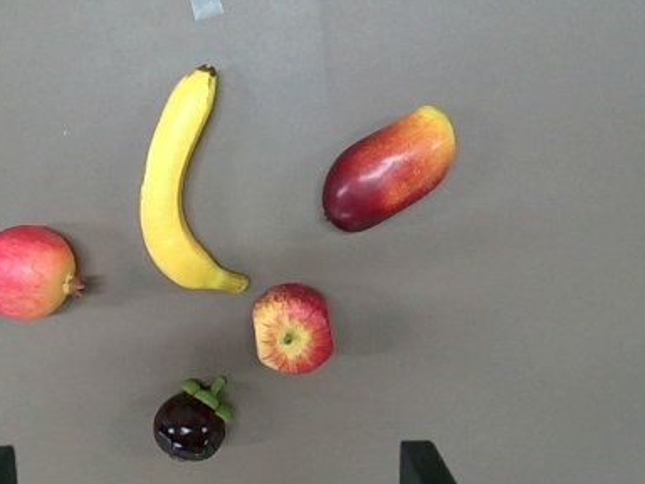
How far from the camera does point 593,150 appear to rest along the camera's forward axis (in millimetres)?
562

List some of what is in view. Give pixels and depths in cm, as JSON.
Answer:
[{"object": "apple", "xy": [293, 328], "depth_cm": 51.1}, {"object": "banana", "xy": [168, 190], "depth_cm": 51.1}]

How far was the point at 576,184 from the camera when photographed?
567mm

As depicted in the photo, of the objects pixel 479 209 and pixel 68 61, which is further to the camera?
pixel 479 209

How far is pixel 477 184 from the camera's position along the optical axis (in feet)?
1.842

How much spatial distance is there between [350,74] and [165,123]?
156 millimetres

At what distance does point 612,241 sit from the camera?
22.80 inches

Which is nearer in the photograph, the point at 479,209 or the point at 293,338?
the point at 293,338

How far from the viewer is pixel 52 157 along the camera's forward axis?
530 mm

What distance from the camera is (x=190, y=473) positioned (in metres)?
0.598

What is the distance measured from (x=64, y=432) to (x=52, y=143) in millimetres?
264

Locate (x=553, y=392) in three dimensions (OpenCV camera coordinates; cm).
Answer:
(20.2, 13.2, 60.4)

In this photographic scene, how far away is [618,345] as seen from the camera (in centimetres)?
59.9

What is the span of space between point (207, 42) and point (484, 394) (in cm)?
38.8

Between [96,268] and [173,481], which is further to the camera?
[173,481]

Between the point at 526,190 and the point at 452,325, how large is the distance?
0.131 meters

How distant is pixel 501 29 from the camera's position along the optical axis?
0.537 metres

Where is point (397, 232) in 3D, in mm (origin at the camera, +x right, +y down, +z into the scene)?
(62, -8, 565)
